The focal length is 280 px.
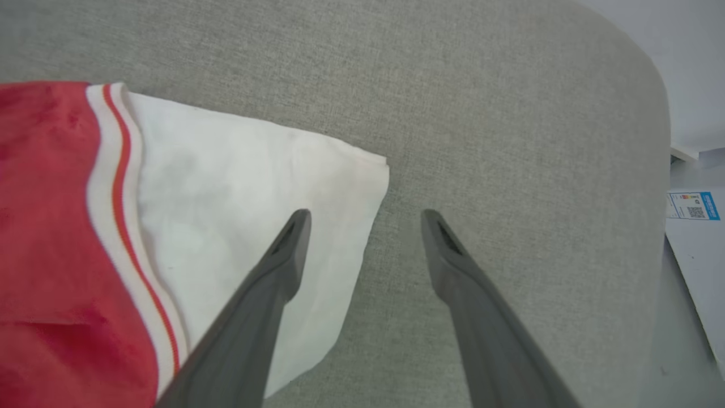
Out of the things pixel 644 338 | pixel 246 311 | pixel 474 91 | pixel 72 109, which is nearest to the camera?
pixel 246 311

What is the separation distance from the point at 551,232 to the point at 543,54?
12.7 centimetres

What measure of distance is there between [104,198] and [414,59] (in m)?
0.172

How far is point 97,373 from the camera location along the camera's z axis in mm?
107

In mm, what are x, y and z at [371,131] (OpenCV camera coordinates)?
(5, -39, 154)

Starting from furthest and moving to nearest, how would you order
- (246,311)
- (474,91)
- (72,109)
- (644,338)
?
(644,338)
(474,91)
(72,109)
(246,311)

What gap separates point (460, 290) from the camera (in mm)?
75

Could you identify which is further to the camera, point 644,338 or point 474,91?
point 644,338

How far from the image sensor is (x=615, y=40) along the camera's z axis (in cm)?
22.7

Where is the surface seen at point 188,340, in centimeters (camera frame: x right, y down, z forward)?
(-7.6, 6.1, 11.9)

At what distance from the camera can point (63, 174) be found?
0.351 feet

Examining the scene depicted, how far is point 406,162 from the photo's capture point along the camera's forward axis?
15.7 centimetres

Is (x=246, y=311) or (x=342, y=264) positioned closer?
(x=246, y=311)

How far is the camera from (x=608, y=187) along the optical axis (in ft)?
0.651

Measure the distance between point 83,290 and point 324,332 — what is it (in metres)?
0.104

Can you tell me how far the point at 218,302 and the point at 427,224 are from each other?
0.324 feet

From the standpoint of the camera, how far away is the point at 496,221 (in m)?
0.170

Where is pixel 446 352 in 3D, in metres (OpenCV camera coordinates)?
(0.047, 0.086, 0.156)

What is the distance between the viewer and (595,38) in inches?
8.50

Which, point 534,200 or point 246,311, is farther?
point 534,200

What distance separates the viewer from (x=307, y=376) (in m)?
0.138

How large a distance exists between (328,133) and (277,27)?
0.064m

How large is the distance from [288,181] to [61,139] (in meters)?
0.094
